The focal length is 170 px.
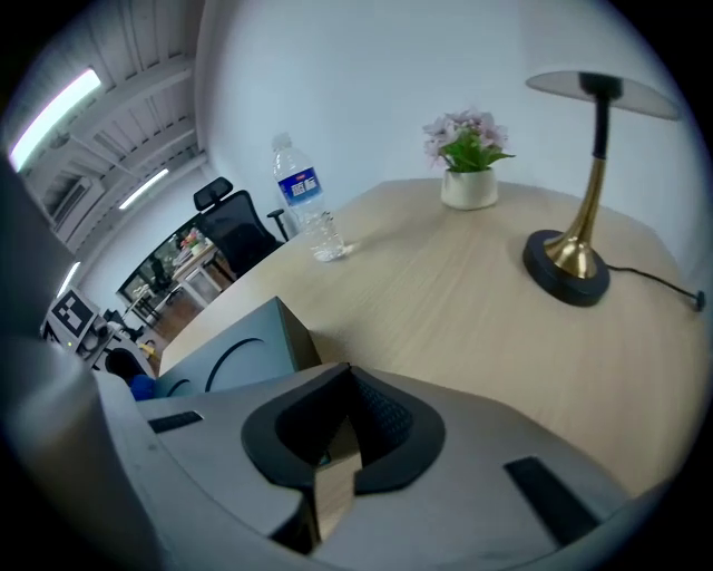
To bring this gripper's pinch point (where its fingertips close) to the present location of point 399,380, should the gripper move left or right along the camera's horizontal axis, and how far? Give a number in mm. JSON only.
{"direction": "right", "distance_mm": 31}

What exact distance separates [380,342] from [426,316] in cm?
5.8

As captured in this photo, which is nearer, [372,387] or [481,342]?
[372,387]

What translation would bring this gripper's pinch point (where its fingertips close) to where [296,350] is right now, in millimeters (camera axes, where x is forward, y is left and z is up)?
(38, 46, -9)

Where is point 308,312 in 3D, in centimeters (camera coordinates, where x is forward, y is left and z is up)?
(23.8, 6.8, -4.3)

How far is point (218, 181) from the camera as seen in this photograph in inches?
39.82

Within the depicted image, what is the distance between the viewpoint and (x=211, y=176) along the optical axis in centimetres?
225.6

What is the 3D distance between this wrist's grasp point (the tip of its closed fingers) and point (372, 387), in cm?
3.6

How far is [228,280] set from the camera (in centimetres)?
110.6

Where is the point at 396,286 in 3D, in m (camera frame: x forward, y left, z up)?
(0.222, -0.056, -0.004)

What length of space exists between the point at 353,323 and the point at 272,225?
2.06 m

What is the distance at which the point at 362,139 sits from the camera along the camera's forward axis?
60.4cm

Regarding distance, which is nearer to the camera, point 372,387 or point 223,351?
point 372,387

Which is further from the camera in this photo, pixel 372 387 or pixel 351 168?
pixel 351 168

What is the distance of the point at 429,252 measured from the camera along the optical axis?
9.75 inches

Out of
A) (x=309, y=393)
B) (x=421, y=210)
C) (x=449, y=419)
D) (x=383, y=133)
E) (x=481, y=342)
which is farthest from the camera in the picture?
(x=383, y=133)

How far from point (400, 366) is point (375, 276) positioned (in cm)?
13.6

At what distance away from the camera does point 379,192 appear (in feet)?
1.84

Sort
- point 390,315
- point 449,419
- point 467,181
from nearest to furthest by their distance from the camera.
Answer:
1. point 449,419
2. point 390,315
3. point 467,181

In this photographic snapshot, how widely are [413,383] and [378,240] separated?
0.916 feet

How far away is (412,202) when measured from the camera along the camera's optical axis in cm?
40.8

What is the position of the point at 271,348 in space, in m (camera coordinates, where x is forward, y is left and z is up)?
(0.138, 0.076, -0.059)

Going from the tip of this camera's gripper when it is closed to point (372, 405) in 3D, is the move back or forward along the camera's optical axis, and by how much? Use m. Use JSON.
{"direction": "back", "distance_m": 0.033}

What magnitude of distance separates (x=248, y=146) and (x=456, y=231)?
196.5 cm

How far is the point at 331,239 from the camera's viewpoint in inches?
11.70

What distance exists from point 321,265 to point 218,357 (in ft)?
0.74

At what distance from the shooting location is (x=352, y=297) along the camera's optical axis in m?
0.23
